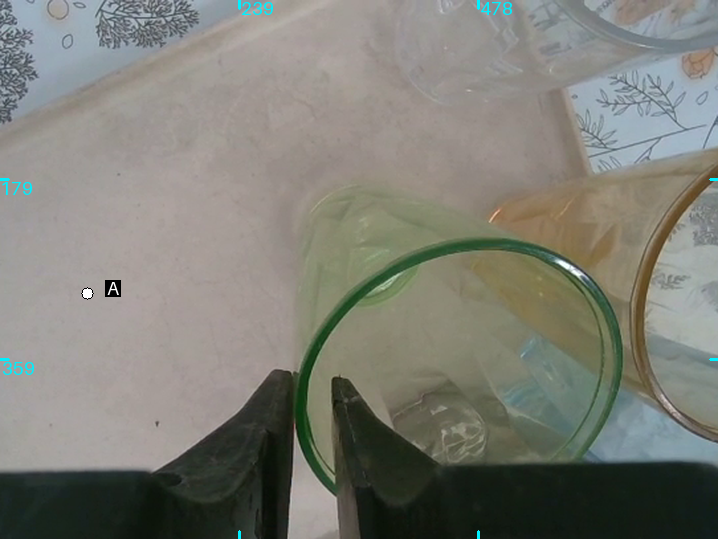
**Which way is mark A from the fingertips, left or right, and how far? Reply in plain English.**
It comes to 11.0 centimeters to the left.

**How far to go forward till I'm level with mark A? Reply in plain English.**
Approx. 9.1 centimeters.

